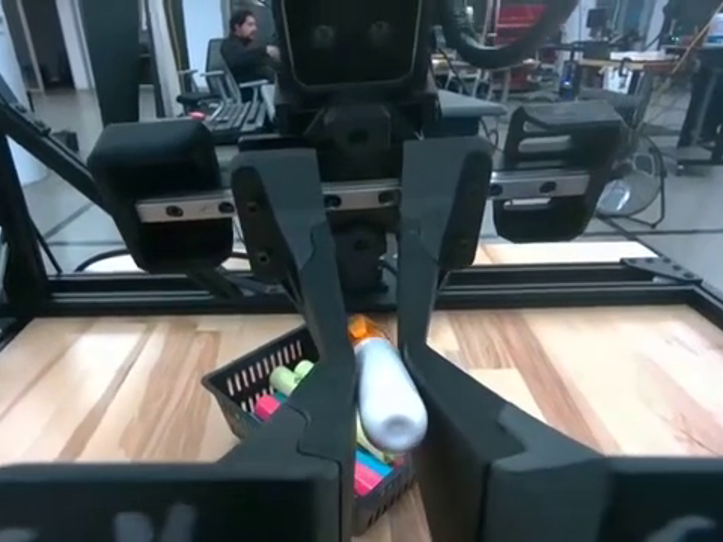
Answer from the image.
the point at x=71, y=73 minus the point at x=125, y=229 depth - 437.9 centimeters.
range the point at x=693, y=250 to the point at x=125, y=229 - 325.9 centimeters.
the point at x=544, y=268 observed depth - 58.8 centimeters.
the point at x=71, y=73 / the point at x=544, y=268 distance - 535.3 centimeters.
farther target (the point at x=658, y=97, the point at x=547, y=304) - The point at x=658, y=97.
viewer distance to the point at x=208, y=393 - 40.6 centimeters.
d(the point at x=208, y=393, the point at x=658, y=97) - 465.4 centimeters.
